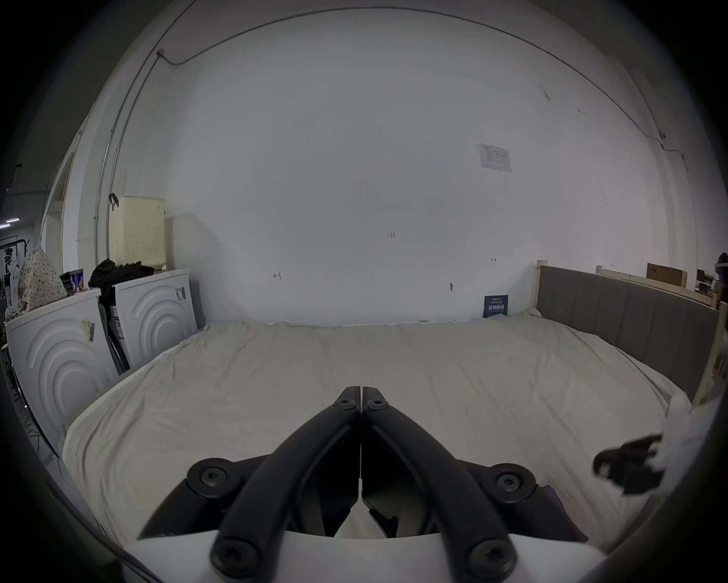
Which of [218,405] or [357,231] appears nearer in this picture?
[218,405]

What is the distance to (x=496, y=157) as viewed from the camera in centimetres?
84.2

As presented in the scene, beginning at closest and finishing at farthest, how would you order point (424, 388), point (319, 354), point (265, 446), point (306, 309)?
point (265, 446)
point (424, 388)
point (319, 354)
point (306, 309)

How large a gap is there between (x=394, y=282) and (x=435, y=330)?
0.29 m

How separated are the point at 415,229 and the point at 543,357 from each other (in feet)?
2.44

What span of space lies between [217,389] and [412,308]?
0.86 m

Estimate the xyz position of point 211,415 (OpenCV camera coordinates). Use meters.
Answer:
(-0.380, 0.306, 0.390)

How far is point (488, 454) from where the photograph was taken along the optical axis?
297 mm

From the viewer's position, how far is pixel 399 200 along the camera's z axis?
35.57 inches

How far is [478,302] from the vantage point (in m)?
1.00

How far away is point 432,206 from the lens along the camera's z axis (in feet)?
2.98

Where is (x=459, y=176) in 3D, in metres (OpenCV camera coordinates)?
(0.455, -0.555, 0.875)

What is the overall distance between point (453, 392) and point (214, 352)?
85.6 centimetres

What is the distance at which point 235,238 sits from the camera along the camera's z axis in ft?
3.01

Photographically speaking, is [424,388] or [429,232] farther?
[429,232]

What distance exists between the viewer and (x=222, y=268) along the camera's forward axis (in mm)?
945

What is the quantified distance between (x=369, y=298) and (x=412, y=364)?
1.402 ft

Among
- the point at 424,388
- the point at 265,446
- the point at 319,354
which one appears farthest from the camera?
the point at 319,354

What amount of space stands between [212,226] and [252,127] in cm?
55.3

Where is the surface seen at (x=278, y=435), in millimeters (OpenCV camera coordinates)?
(-182, 304, 371)

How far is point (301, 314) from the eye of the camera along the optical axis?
1.01 meters

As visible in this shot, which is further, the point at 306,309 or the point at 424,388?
the point at 306,309

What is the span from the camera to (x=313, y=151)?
84.3 centimetres
